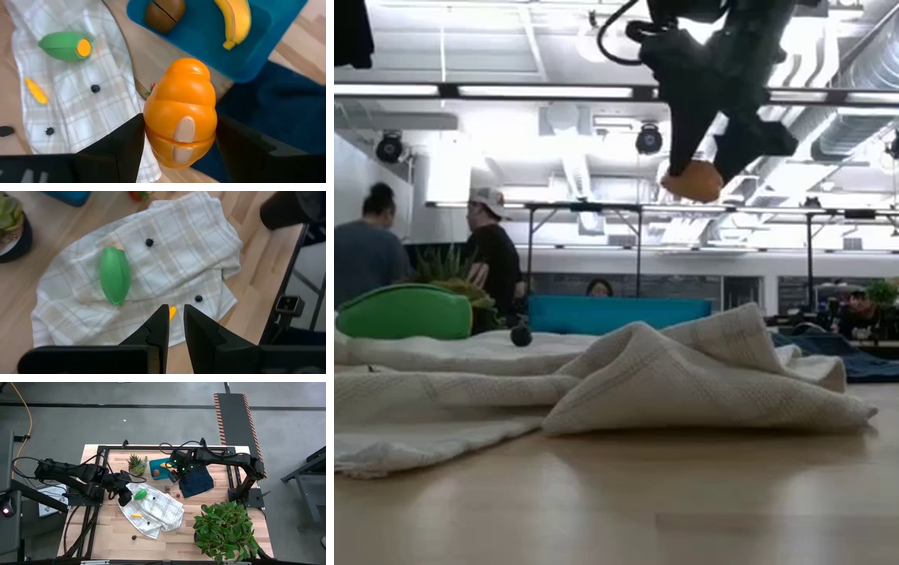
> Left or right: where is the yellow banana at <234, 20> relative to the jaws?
Right
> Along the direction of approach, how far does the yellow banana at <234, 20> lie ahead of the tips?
14.3 centimetres
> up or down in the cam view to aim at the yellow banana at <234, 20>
Up
